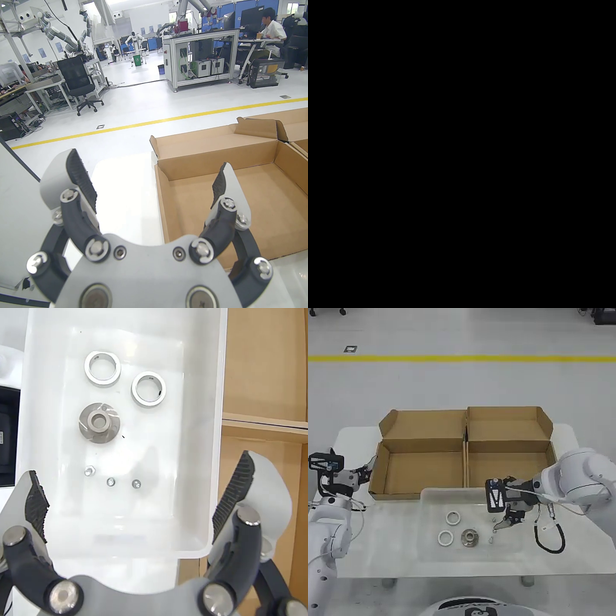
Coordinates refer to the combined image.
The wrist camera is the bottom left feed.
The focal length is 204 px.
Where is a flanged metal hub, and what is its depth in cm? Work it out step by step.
Location: (100, 422)
Edge pixels: (79, 423), (120, 423)
Span in the image = 120 - 79 = 41 px
Actual span ≈ 5.5 cm
Depth = focal length · actual span / span in the image = 204 · 5.5 / 41 = 27.4 cm
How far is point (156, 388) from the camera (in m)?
0.298
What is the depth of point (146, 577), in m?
0.302
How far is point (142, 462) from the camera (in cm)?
29.9
